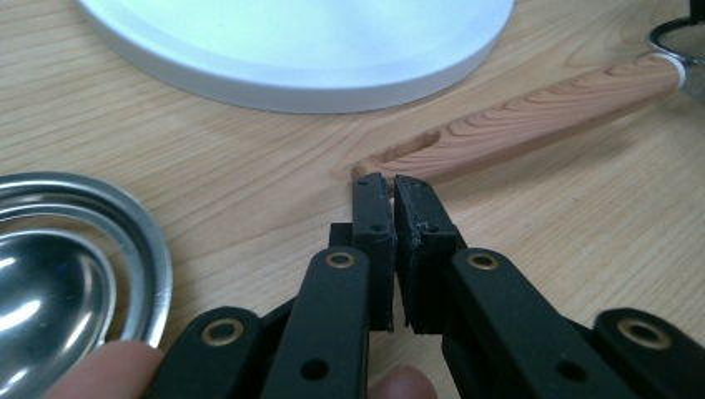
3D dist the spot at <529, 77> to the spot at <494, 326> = 14.0 centimetres
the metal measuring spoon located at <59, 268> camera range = 8.6 centimetres
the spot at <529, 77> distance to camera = 15.8 centimetres
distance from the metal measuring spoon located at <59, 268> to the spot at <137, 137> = 4.9 centimetres
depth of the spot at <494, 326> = 5.3 centimetres
